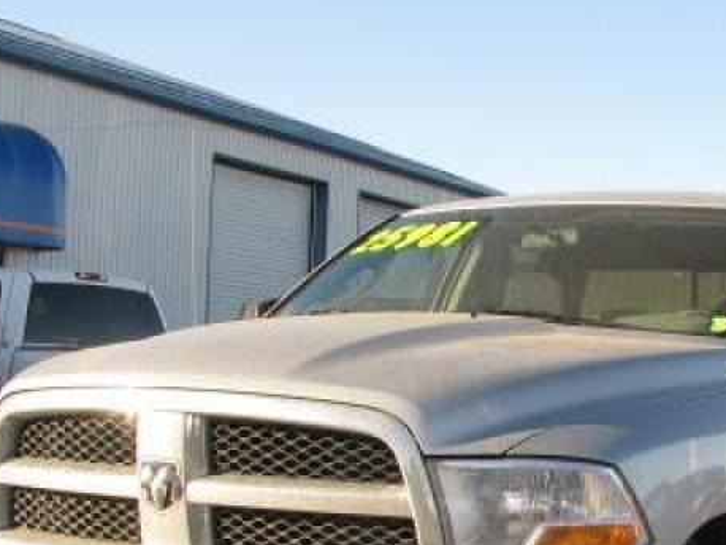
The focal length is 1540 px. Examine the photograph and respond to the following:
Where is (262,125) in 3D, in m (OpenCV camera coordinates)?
(-1.57, -2.29, 24.58)

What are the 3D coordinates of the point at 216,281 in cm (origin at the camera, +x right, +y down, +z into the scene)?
(-224, 14, 2393)

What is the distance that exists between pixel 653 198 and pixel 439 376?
1879 mm

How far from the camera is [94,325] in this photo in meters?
11.9

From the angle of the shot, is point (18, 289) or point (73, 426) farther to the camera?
point (18, 289)

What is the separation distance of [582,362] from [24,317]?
8301 millimetres

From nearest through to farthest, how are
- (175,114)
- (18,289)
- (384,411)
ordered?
(384,411) → (18,289) → (175,114)

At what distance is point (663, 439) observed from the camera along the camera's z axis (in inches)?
146

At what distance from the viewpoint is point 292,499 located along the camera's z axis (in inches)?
139

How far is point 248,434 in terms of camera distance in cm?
367

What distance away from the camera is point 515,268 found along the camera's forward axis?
16.7 feet

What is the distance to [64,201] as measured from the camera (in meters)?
20.1

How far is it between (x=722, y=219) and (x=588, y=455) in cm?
181

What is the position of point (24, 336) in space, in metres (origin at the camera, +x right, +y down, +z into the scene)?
(-2.50, 0.48, 11.59)

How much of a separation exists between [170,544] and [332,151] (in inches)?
903

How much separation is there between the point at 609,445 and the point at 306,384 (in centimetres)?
72

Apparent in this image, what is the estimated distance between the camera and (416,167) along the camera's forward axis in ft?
97.1

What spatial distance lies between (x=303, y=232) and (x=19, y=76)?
288 inches

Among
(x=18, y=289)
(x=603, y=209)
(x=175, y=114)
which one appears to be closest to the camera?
(x=603, y=209)

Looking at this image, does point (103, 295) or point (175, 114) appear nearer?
point (103, 295)

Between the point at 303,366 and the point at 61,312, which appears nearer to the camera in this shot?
the point at 303,366

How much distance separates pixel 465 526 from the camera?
3.39m

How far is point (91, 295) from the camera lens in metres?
11.9
